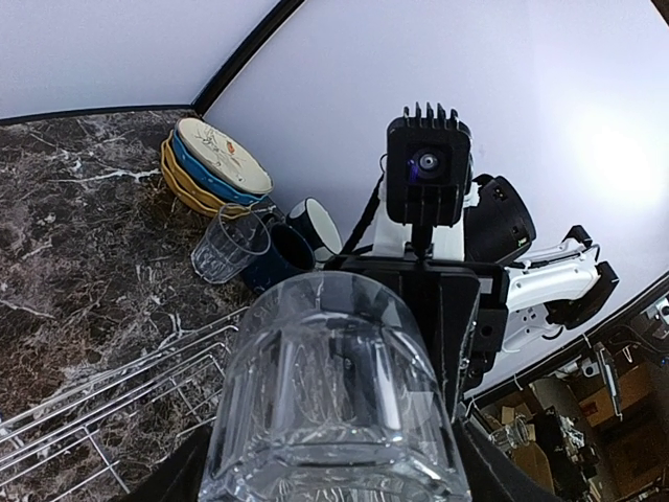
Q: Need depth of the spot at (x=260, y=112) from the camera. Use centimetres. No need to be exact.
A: About 76cm from the camera.
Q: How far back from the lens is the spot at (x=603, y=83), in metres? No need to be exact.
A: Depth: 0.51m.
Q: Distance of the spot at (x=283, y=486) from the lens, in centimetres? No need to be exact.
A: 6cm, roughly.
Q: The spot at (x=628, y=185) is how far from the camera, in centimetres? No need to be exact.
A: Depth: 55cm.
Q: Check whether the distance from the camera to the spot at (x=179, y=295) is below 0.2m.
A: No.
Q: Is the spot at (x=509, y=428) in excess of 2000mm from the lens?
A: No.
